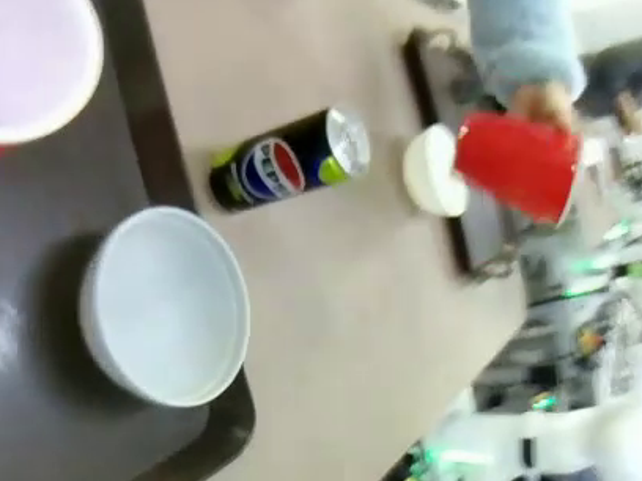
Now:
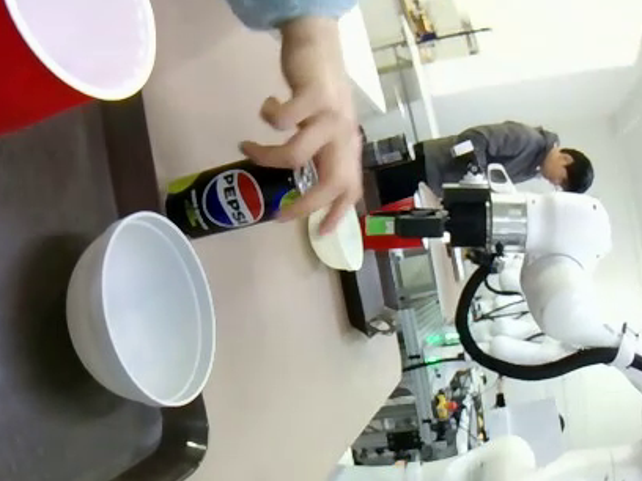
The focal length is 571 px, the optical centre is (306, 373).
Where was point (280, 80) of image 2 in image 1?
[364, 18]
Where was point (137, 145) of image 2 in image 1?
[162, 126]
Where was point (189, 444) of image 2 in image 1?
[233, 429]
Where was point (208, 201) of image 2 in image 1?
[248, 174]
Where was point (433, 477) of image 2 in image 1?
[549, 432]
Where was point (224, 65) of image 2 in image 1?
[285, 13]
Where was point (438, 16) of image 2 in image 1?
out of view
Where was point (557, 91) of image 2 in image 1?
out of view
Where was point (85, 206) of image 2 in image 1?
[108, 199]
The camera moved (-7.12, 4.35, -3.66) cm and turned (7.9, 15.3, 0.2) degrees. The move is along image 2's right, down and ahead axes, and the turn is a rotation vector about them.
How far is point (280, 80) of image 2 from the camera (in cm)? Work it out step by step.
Match in image 1: (364, 18)
Lens distortion: too large to triangulate
Depth by eye ~ 74.7 cm
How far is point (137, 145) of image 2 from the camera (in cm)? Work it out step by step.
Match in image 1: (162, 126)
Lens distortion: too large to triangulate
Depth by eye ~ 37.2 cm
